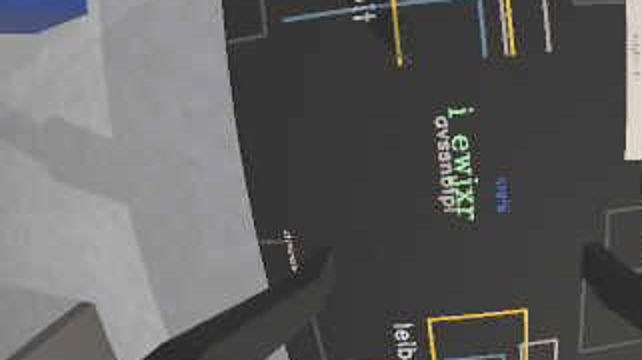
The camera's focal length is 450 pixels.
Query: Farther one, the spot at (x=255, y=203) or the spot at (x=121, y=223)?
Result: the spot at (x=121, y=223)
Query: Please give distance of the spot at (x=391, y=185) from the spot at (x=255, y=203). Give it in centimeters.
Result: 6 cm
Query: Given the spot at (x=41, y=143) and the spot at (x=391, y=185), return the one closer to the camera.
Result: the spot at (x=391, y=185)
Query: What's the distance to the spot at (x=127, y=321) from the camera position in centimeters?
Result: 147 cm
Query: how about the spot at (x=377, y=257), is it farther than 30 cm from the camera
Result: nope
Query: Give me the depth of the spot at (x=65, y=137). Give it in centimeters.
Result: 135 cm
